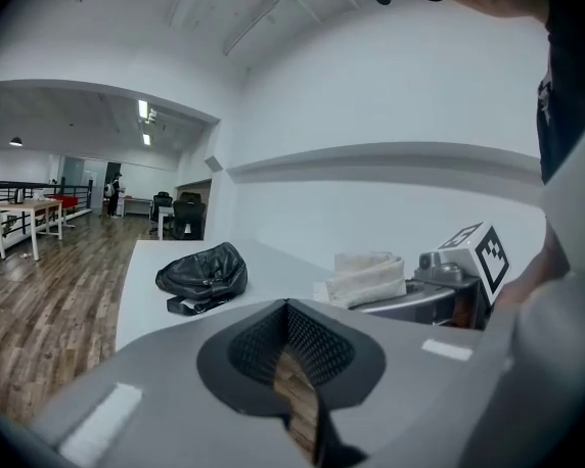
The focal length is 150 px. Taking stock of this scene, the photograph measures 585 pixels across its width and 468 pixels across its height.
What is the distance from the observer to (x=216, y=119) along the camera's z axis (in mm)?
1556

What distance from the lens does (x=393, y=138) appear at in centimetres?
58.1

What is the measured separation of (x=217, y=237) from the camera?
5.977 feet

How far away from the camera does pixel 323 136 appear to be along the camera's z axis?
83.3 centimetres

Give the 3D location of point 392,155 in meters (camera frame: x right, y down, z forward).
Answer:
(0.561, -0.428, 0.721)

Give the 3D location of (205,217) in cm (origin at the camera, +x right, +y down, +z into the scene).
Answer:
(-155.0, -29.1, 249.0)

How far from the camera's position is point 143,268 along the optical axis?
0.50m

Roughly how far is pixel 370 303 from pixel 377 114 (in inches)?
35.83

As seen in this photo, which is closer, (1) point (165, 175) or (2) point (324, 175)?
(2) point (324, 175)

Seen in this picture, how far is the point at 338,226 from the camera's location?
0.96 metres

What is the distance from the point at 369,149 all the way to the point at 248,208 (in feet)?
4.26

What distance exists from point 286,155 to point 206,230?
64.76 inches

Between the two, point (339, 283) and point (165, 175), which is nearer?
point (339, 283)

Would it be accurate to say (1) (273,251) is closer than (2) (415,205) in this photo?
No

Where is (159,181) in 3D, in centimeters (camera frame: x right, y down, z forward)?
(-481.9, -187.1, 428.6)

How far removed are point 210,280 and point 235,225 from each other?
1.43 m

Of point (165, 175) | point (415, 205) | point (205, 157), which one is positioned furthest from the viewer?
point (165, 175)

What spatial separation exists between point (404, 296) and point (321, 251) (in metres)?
0.92

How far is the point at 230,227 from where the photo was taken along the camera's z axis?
1.89 metres

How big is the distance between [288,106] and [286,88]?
0.27 m

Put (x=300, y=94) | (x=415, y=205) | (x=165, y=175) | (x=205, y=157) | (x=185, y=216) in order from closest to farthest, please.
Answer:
(x=415, y=205), (x=300, y=94), (x=205, y=157), (x=185, y=216), (x=165, y=175)

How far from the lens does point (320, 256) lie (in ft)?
3.43

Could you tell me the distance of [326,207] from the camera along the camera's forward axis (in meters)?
1.01
